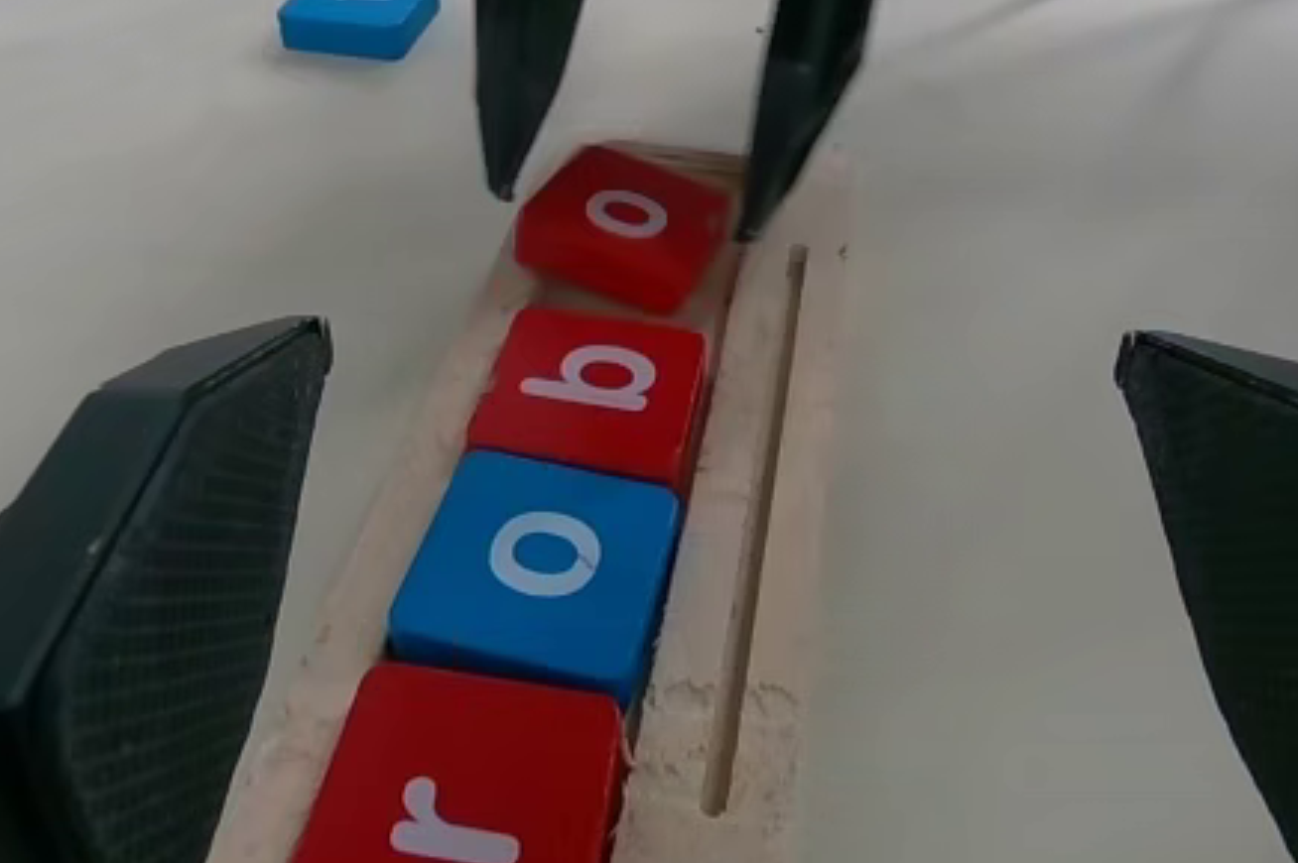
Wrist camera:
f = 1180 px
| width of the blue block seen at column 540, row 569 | 2.9 cm |
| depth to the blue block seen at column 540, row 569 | 13.7 cm |
